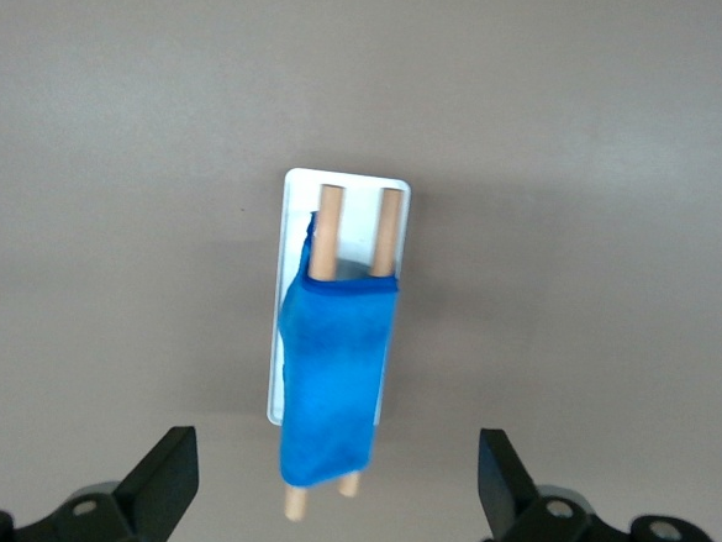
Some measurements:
Which is at a greater distance from the camera, the towel near (335, 378) or the spot at (490, 180)?
A. the spot at (490, 180) B. the towel near (335, 378)
-> A
Which sits further from the lens, the spot at (332, 442) or the spot at (91, 219)?
A. the spot at (332, 442) B. the spot at (91, 219)
-> B
Is the spot at (620, 384) further back in the scene than the spot at (205, 26)?
A. Yes B. No
-> A
